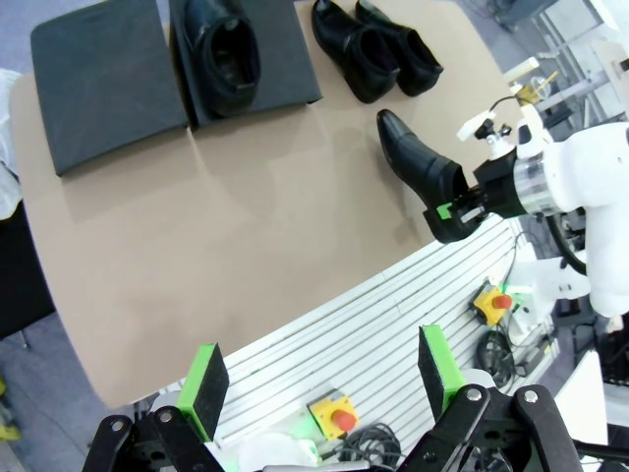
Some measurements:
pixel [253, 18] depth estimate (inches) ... 19.7
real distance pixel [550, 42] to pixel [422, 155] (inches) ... 151.4
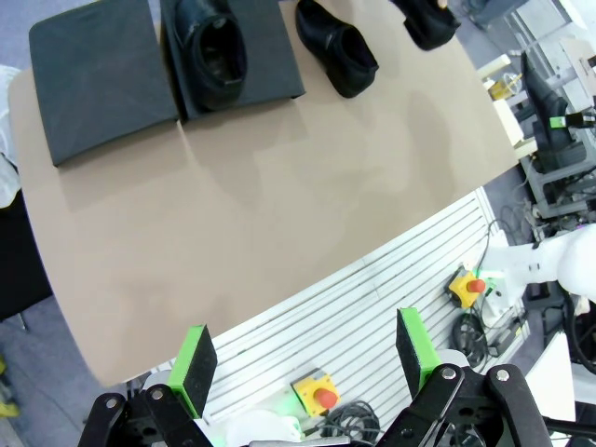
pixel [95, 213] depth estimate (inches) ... 18.6
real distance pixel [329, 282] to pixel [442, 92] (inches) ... 22.8
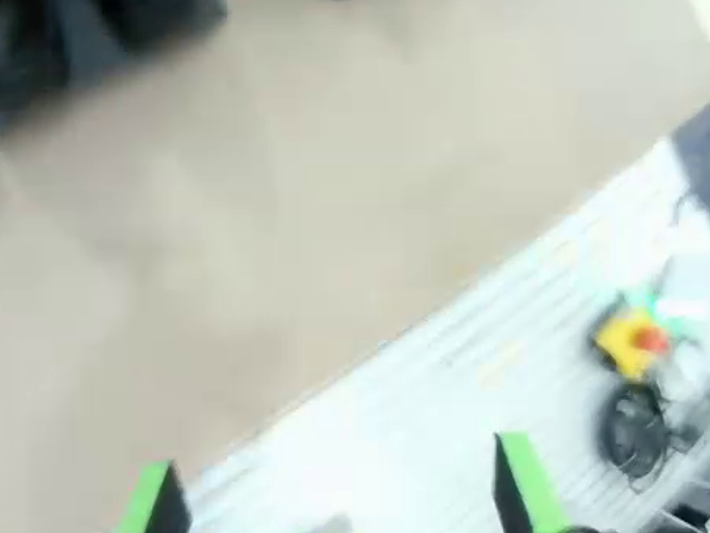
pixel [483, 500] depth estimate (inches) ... 28.4
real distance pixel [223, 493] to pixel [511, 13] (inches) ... 24.9
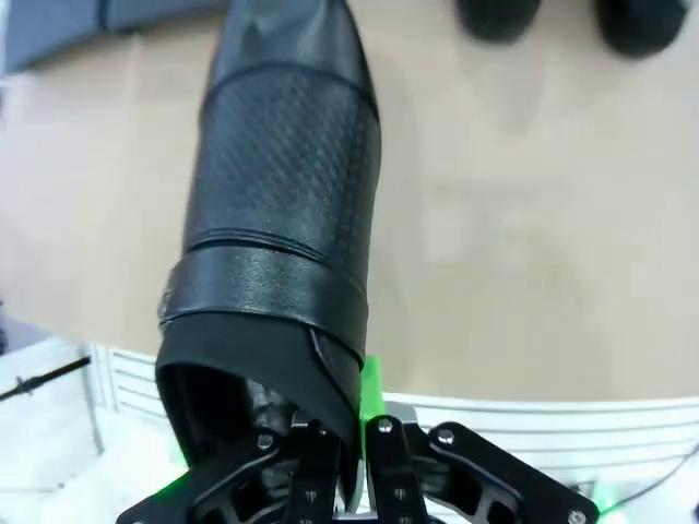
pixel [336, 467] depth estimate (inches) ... 3.5
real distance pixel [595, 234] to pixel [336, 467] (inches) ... 11.5
